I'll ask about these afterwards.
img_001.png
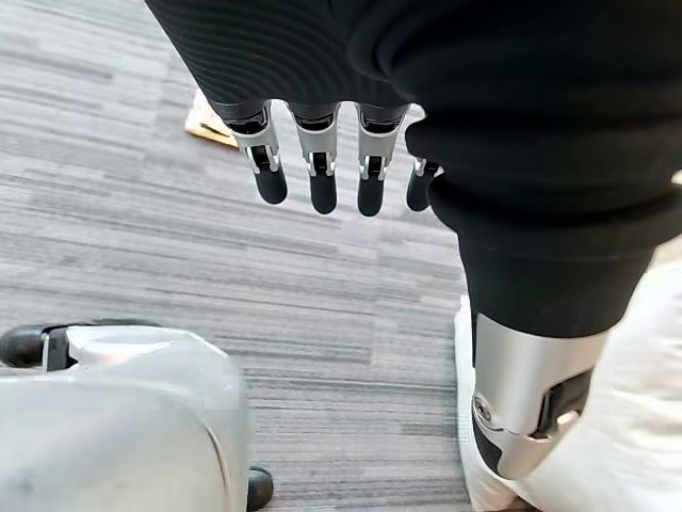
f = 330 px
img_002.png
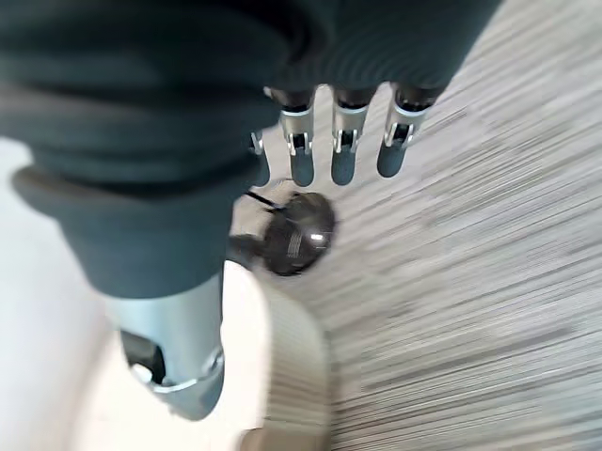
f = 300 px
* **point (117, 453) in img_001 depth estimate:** 14.6 centimeters.
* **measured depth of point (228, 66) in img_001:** 7.9 centimeters.
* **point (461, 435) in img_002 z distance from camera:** 52.0 centimeters.
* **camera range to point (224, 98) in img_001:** 9.5 centimeters.
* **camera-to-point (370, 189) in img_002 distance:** 92.7 centimeters.
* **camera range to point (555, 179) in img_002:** 65.1 centimeters.
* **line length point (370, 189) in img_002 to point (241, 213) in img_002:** 55.4 centimeters.
